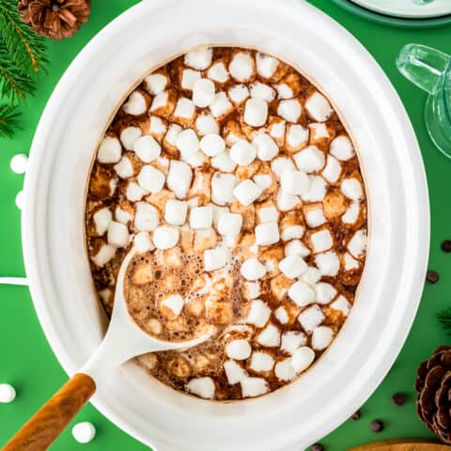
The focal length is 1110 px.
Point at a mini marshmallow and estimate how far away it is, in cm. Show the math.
Position in the image: (179, 178)
Edges: (178, 161), (180, 198)
Size in the image = √((180 − 178)² + (198 − 161)²) = 37 px
True size ≈ 1.8 cm
Distance from the camera = focal length × true size ÷ size in the image = 1110 × 1.8 ÷ 37 = 54.0 cm
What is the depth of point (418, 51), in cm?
51.8
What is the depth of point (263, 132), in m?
0.532
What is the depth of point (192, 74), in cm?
53.6
